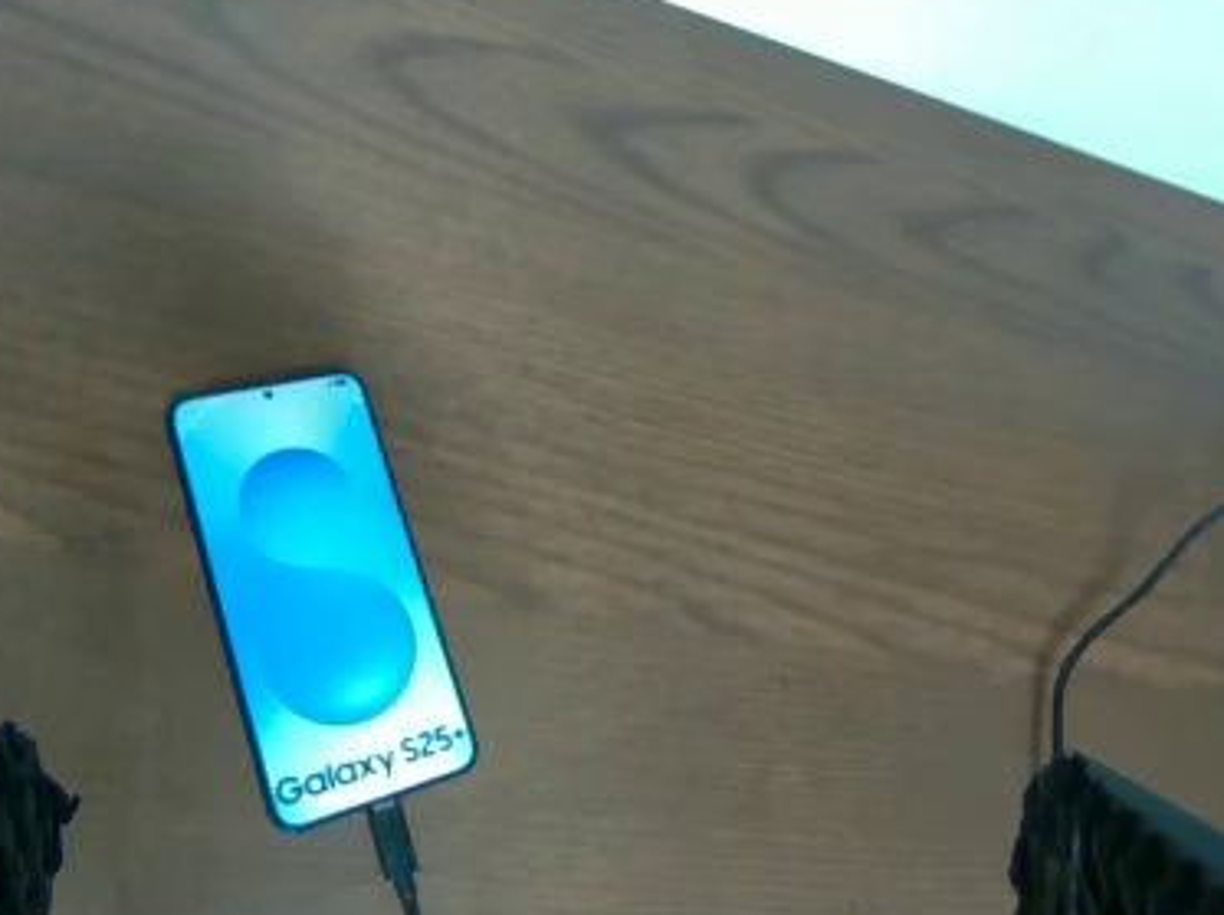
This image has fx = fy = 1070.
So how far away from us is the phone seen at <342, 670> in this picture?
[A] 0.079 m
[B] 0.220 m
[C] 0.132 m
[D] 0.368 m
[D] 0.368 m

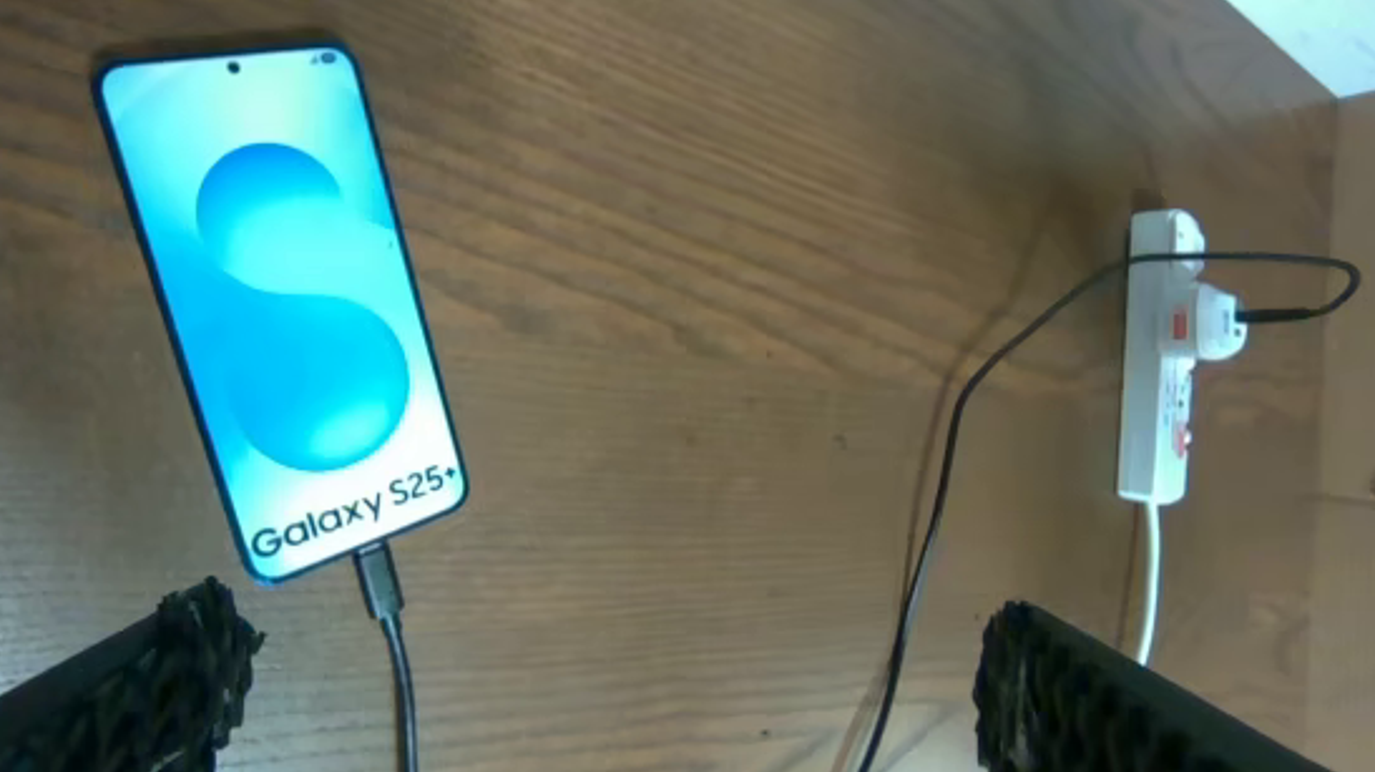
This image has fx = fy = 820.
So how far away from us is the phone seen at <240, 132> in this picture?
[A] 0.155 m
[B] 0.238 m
[B] 0.238 m

